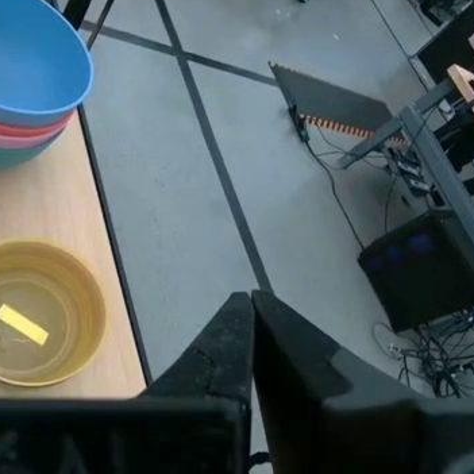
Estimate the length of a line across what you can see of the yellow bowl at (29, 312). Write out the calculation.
True span ≈ 12.0 cm
Edge pixels: (27, 241), (27, 385)
Span in pixels = 385 - 241 = 144 px
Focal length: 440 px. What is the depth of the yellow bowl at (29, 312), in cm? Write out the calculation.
Distance = focal length * true span / span in pixels = 440 * 12.0 / 144 = 36.7 cm
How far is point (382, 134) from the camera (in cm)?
247.9
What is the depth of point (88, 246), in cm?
45.1
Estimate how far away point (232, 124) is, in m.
2.276
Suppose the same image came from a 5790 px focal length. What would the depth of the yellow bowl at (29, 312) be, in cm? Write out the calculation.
Distance = focal length * true span / span in pixels = 5790 * 12.0 / 144 = 482.5 cm
